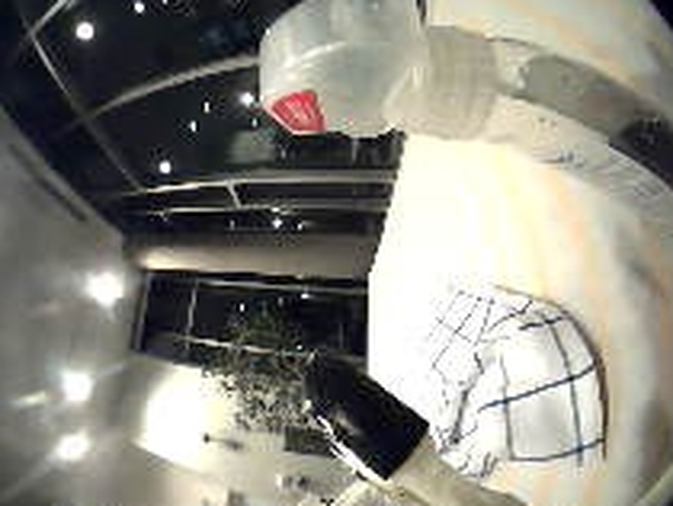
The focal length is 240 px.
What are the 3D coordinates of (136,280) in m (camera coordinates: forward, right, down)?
(3.567, -3.681, 0.473)

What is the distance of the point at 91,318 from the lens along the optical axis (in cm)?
245.8

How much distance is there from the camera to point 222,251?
10.274ft

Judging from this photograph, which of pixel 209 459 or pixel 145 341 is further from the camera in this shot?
pixel 145 341

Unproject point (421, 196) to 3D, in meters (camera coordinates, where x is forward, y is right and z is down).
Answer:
(0.662, 0.236, -0.154)

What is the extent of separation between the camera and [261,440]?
8.605ft

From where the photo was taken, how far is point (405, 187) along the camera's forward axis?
85.5cm

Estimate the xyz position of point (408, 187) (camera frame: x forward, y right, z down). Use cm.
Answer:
(80.8, 24.5, -22.0)

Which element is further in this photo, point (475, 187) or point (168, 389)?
point (168, 389)

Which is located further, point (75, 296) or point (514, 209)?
point (75, 296)

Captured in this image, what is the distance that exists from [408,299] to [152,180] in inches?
135.98

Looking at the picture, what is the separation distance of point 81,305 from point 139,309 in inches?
52.23

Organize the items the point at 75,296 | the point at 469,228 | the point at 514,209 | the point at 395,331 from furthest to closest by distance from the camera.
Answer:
1. the point at 75,296
2. the point at 395,331
3. the point at 469,228
4. the point at 514,209

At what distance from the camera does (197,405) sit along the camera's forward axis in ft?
9.294

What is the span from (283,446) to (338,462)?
2.451ft

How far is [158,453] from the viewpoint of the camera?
231.5 cm

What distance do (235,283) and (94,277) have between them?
7.916ft

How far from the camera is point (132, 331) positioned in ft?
11.042

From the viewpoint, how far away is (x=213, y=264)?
3199 millimetres

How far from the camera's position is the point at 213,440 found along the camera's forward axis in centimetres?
255.6

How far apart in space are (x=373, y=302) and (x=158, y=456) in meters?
4.079

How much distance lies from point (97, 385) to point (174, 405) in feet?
4.531

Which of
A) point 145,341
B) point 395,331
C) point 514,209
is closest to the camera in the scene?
point 514,209
